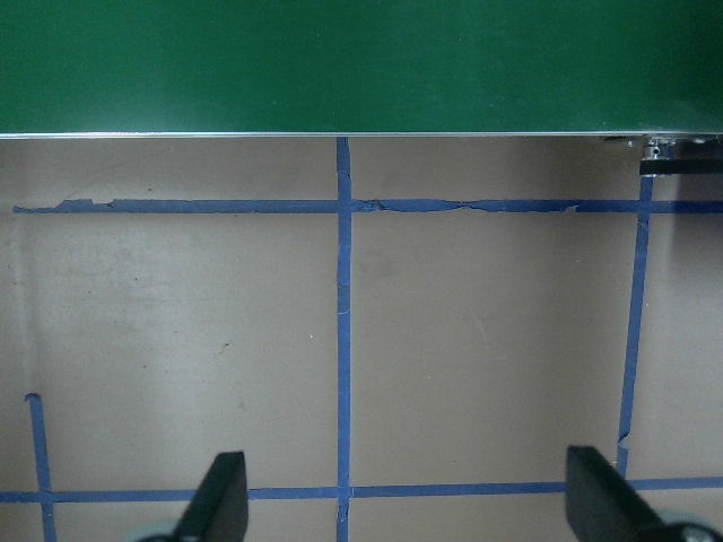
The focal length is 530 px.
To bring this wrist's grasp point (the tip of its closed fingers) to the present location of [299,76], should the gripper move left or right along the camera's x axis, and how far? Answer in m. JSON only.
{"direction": "left", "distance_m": 0.051}

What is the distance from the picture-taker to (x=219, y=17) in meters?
0.32

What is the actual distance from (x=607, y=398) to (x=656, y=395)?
0.04 meters

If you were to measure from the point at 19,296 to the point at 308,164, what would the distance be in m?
0.25

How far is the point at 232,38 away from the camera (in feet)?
1.04

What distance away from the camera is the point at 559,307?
0.43 m

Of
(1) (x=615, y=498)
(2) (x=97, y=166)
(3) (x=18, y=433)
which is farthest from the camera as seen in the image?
(3) (x=18, y=433)

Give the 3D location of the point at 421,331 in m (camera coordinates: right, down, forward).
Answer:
(0.047, 0.049, 0.430)

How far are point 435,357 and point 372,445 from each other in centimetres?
9.3

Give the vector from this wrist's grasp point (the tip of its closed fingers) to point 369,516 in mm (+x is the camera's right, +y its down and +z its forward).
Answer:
(-6, 156, 297)

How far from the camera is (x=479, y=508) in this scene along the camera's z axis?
0.46 metres

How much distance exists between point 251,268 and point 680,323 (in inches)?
14.06

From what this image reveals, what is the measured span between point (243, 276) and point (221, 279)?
0.056 feet

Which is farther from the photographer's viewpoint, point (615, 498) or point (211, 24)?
point (211, 24)

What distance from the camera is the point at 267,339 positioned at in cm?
42.6

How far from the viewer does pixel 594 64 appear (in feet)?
1.07

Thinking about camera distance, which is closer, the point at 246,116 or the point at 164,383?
the point at 246,116

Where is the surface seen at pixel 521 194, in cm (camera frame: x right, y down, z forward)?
(12.4, -6.0, 41.3)

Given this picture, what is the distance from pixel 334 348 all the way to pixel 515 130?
217 millimetres

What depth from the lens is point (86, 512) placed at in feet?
1.46

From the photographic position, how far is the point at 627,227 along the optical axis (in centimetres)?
42.1

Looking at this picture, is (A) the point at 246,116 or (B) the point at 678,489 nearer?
(A) the point at 246,116

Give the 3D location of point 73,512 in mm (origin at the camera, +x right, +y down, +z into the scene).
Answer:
(-247, 205, 444)

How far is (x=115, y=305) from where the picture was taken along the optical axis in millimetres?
415

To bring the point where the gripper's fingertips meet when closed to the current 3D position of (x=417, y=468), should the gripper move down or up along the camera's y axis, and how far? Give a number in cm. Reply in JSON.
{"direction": "down", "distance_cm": 11.2}

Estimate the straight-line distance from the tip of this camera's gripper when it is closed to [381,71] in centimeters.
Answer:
24.3

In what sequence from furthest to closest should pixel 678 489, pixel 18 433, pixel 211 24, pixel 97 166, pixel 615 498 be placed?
pixel 678 489
pixel 18 433
pixel 97 166
pixel 211 24
pixel 615 498
